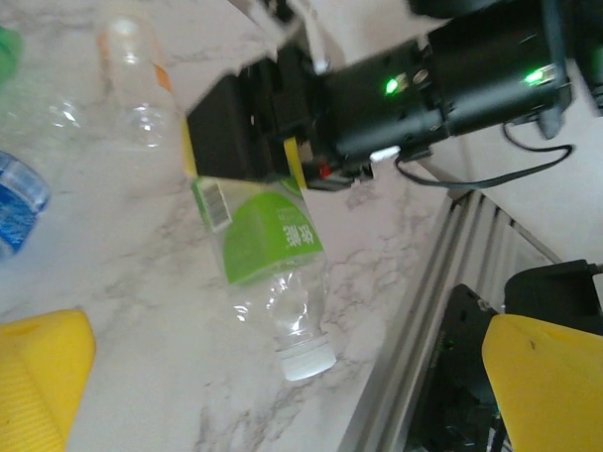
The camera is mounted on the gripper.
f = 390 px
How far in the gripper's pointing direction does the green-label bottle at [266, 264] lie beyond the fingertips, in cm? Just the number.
10.5
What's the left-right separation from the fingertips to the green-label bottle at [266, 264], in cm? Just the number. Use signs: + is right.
-1.3
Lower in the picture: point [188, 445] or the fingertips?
point [188, 445]
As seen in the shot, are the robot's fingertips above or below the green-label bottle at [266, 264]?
below
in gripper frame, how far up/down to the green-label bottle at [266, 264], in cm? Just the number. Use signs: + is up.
-5.9
